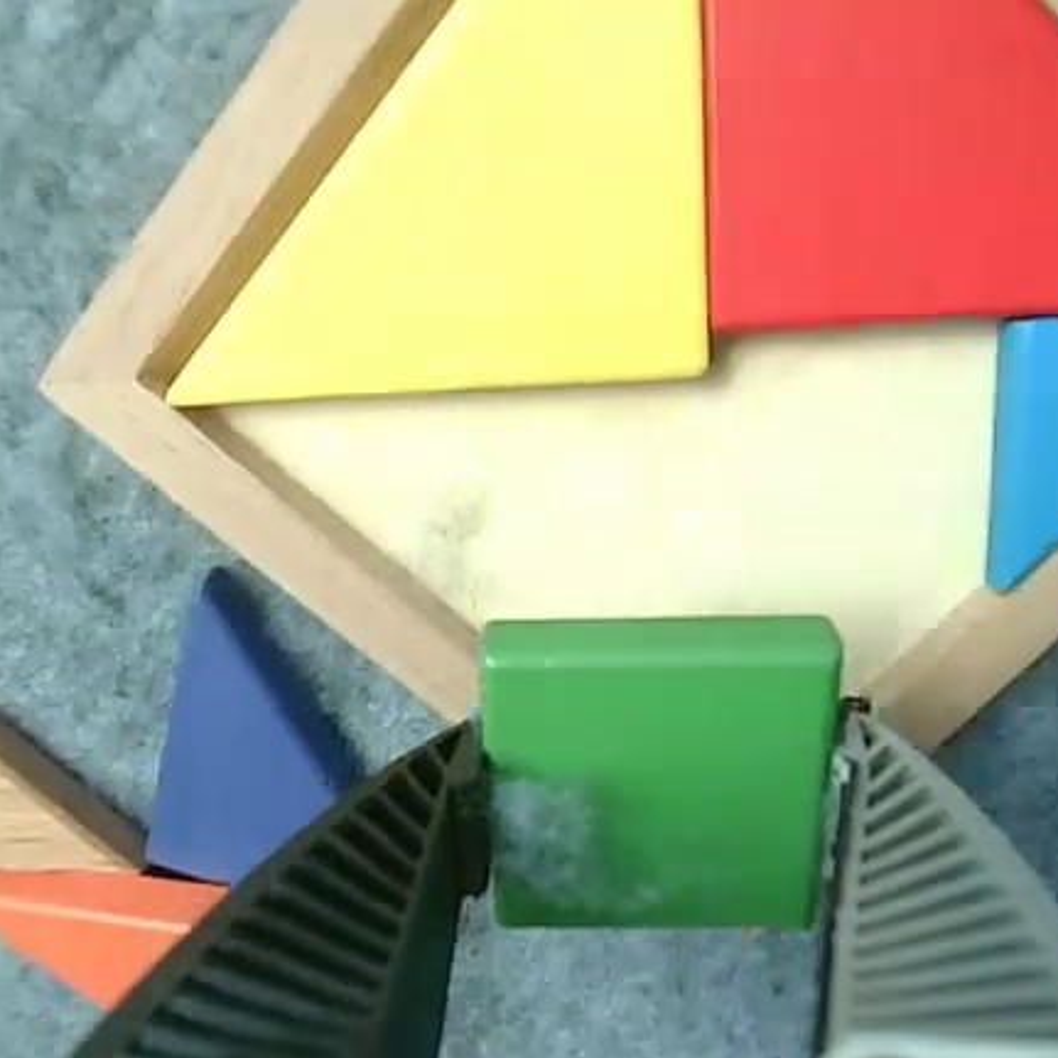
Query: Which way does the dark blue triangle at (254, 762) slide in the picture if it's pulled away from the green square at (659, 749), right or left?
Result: left
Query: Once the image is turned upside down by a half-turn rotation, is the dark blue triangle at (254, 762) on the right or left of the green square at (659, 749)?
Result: right
